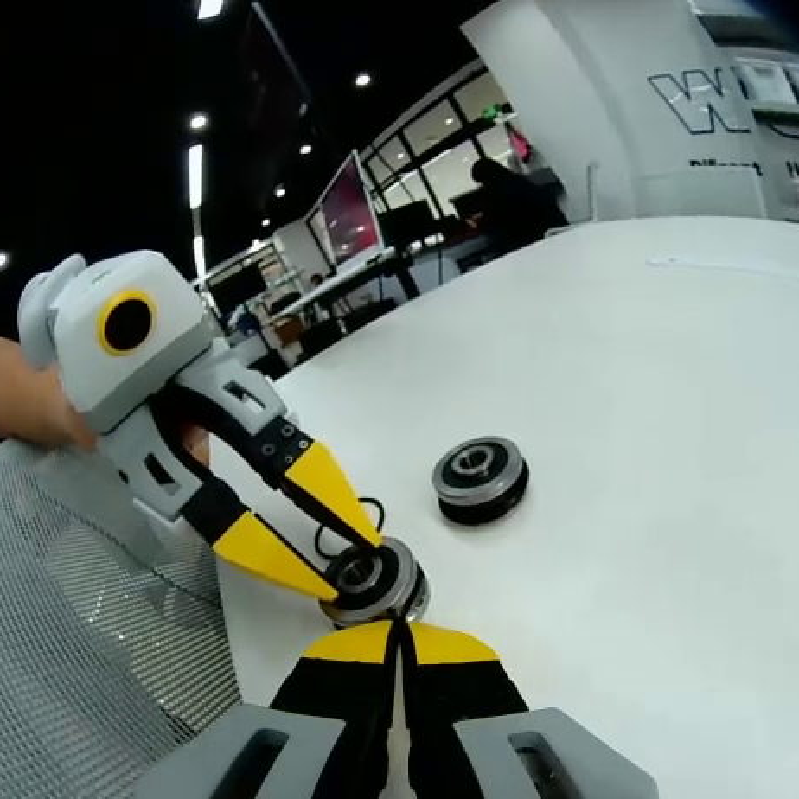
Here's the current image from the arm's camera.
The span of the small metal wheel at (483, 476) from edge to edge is 4.1 cm.
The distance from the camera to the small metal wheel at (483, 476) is 15.1 cm.
